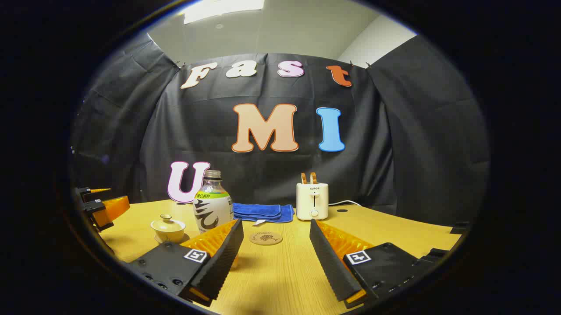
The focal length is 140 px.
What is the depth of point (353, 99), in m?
0.79
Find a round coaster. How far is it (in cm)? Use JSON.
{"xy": [265, 238], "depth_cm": 34.2}
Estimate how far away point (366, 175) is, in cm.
71.3
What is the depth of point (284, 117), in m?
0.78
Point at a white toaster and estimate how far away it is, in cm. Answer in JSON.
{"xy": [312, 201], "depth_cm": 49.8}
